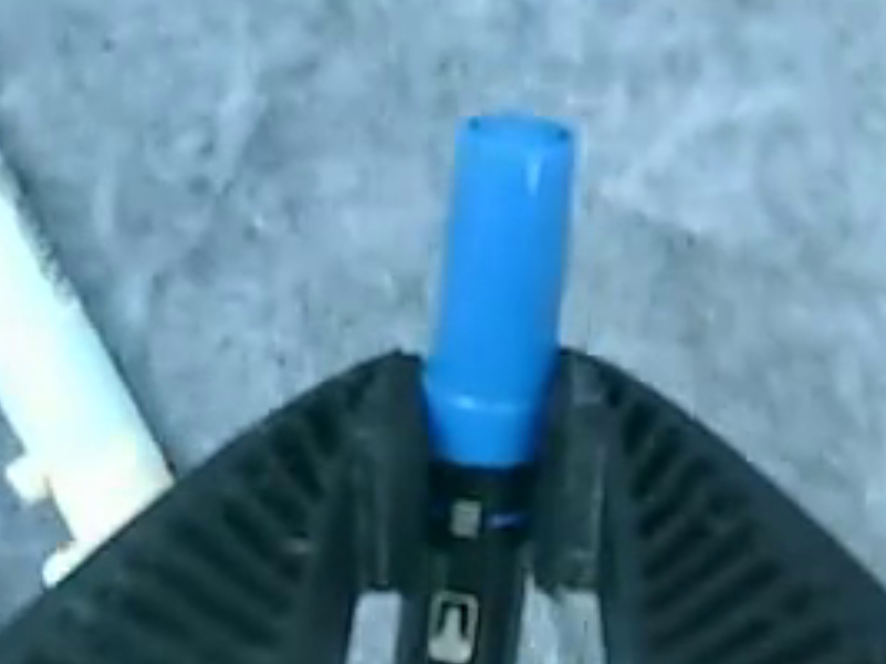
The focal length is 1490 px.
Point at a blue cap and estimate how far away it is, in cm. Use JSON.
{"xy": [509, 224], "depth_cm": 12.0}
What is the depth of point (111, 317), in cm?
16.7
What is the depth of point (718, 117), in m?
0.154
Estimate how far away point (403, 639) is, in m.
0.124
